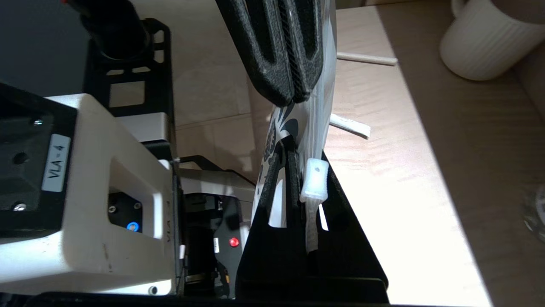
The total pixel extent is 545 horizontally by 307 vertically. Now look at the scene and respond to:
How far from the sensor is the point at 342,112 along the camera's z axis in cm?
36.0

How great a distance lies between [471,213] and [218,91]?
1138mm

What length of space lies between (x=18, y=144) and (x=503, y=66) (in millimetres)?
503

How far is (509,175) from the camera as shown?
32.9 cm

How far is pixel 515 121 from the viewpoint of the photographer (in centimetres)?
35.7

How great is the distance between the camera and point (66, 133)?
198 mm

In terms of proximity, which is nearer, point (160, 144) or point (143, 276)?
point (143, 276)

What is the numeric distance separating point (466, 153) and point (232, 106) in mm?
1023

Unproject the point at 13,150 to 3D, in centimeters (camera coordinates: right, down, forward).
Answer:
(-17.0, -0.3, 17.9)

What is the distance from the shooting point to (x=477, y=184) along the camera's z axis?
32.5 cm

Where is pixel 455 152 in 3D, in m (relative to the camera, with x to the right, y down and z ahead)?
(0.226, -0.002, 0.340)

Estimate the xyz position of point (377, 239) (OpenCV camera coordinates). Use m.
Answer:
(0.113, 0.093, 0.300)

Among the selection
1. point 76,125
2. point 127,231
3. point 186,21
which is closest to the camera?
point 76,125

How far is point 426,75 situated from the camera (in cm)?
38.2

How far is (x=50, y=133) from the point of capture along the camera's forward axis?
190 millimetres

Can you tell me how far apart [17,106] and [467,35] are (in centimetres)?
45.8

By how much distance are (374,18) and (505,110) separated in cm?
22.2

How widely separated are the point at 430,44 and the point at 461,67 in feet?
0.191

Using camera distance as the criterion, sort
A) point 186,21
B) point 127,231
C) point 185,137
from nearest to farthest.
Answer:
point 127,231 < point 185,137 < point 186,21

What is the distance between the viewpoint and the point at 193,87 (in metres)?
1.299

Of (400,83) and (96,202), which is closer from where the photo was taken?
(96,202)

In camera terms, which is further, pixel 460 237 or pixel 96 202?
pixel 460 237

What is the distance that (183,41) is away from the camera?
1.419 metres
